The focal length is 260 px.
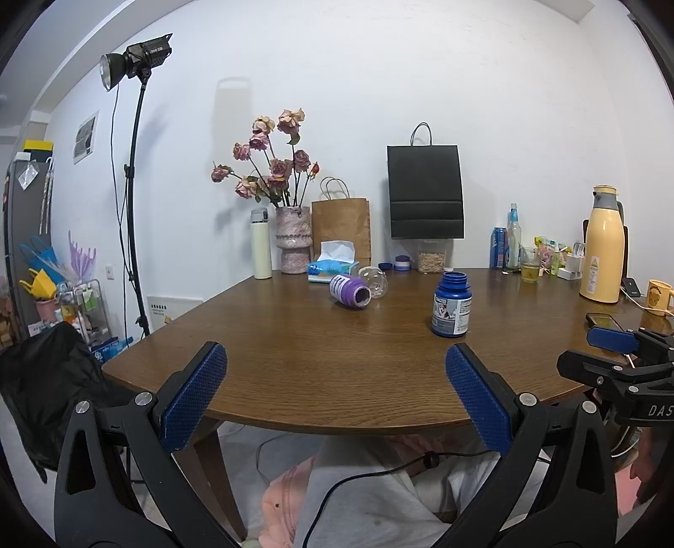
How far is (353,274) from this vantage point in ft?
2.431

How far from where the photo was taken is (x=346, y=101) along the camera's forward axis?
33.80 inches

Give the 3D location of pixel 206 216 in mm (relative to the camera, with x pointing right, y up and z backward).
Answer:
(-553, 221, -1009)

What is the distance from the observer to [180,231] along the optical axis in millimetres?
1037

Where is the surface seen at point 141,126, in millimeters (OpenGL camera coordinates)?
(-1047, 769, -957)

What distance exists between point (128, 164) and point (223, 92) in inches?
27.01

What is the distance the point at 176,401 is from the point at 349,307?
0.489 m

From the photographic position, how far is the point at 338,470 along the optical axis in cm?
27.7

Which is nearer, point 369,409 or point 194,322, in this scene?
point 369,409

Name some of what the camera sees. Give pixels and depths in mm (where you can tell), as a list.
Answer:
- black paper bag (426,192): 782 mm
- brown wooden counter (320,371): 307 mm
- brown paper bag (342,230): 901 mm
- purple cup (350,292): 512 mm
- clear glass (374,283)
- yellow mug (657,292)

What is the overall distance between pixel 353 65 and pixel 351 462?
3.983 feet

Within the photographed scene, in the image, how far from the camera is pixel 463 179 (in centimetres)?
86.6

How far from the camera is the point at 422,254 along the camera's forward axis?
0.852 metres

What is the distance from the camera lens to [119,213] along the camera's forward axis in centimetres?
106.1

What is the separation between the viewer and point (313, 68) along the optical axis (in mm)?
840

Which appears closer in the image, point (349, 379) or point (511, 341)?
point (349, 379)

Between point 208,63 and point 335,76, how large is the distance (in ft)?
2.209

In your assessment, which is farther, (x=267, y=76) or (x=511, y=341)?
(x=267, y=76)
